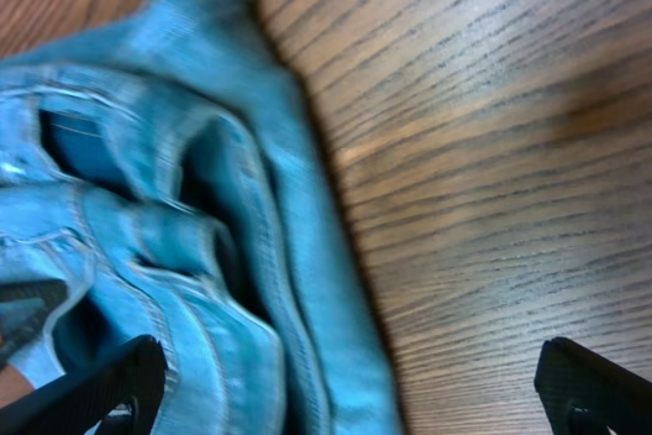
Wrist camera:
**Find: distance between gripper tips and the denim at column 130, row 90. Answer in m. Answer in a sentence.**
The denim at column 130, row 90 is 0.144m away.

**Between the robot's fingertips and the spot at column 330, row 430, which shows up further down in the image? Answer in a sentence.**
The spot at column 330, row 430 is further down in the image.

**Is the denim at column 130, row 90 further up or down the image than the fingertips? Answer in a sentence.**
The denim at column 130, row 90 is further up in the image.

